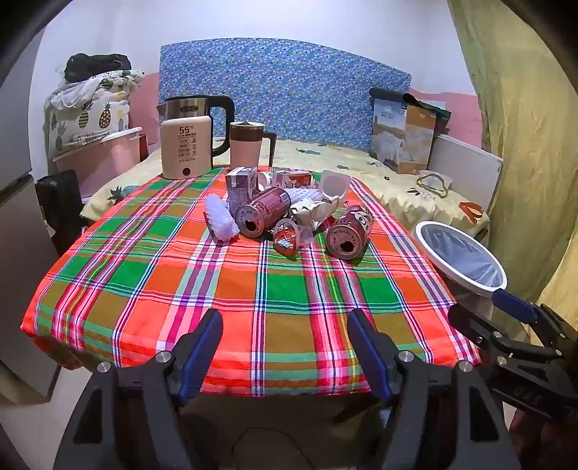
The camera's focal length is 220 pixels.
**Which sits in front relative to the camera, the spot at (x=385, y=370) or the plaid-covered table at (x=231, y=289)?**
The spot at (x=385, y=370)

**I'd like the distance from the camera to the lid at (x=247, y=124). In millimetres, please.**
481 millimetres

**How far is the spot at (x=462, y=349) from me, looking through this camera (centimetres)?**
17.1 centimetres

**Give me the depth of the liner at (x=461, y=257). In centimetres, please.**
42.5 centimetres

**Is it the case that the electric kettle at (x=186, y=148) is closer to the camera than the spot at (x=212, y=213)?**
Nope

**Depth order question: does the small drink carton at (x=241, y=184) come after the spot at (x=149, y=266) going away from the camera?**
Yep

